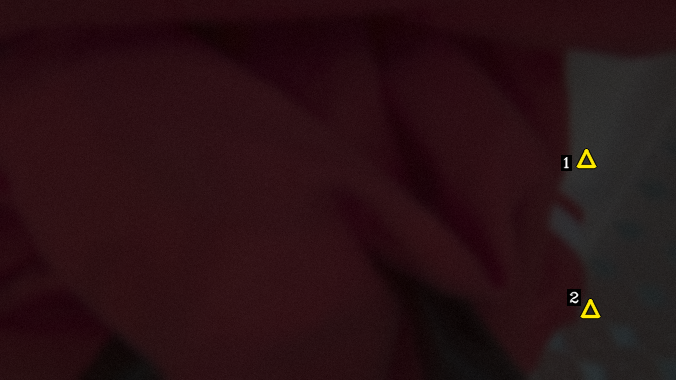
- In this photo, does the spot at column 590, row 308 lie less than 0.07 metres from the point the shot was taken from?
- Nope.
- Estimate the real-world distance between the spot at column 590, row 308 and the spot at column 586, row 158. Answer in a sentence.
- Going straight from the spot at column 590, row 308 to the spot at column 586, row 158 covers 0.044 metres.
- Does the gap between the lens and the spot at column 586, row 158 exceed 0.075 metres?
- Yep.
